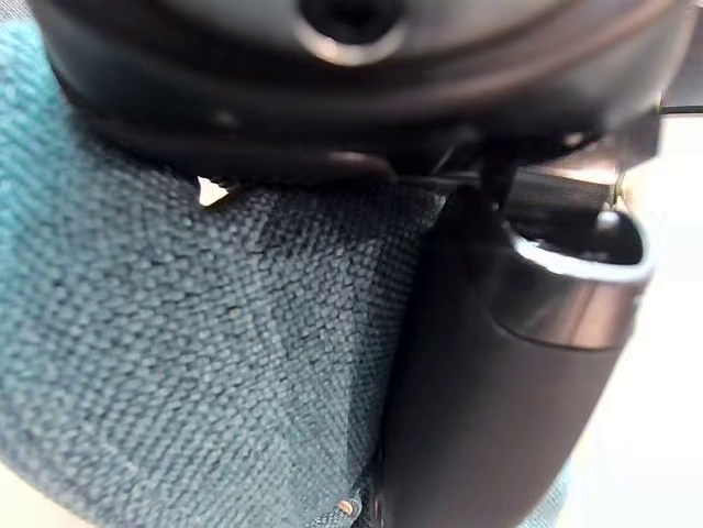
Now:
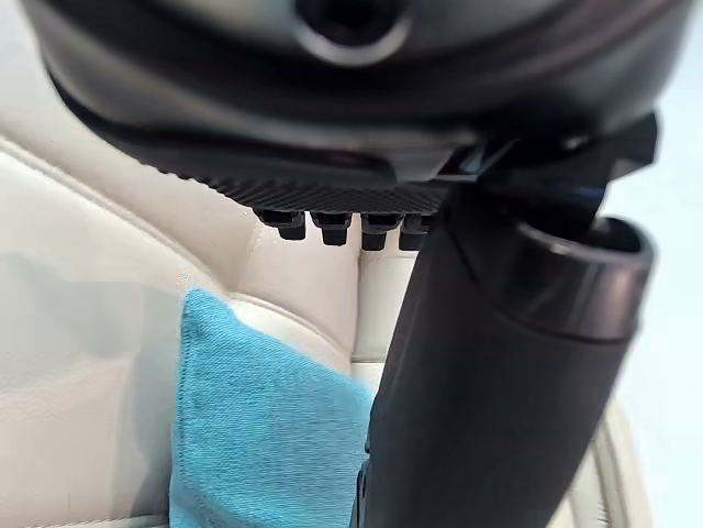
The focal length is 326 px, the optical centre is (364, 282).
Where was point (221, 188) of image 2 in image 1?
on the gripper
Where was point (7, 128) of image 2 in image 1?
hidden
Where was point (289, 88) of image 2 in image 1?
on the gripper
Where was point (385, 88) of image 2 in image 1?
on the gripper
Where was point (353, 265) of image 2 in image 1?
hidden
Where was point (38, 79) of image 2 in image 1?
hidden
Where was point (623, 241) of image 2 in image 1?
on the gripper
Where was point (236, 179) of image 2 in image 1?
on the gripper
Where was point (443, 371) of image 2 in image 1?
on the gripper
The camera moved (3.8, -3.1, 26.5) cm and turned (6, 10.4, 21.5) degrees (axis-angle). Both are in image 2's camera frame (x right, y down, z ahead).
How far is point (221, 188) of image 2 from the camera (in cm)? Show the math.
Same point in image 1: it moves with the camera, so can't triangulate
Depth ≈ 7.1 cm
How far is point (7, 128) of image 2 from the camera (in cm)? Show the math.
Same point in image 1: hidden, so can't triangulate
Depth ≈ 17.5 cm
